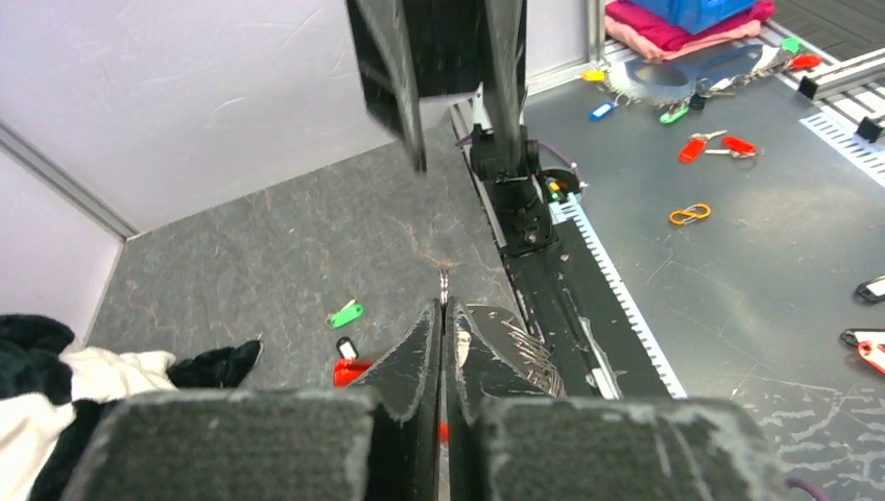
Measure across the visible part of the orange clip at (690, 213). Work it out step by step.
Real span: about 5.4 cm
Endpoints: (670, 220), (710, 208)
Span in the image = sqrt((710 - 670)^2 + (220 - 208)^2) = 42 px
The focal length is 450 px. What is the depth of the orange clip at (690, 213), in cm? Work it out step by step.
Distance from the camera = focal length * real span / span in the image = 450 * 5.4 / 42 = 57.9 cm
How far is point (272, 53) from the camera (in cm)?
75.6
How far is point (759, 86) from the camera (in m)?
0.701
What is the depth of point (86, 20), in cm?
67.2
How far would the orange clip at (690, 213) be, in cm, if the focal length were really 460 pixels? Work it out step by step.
Distance from the camera = focal length * real span / span in the image = 460 * 5.4 / 42 = 59.1 cm
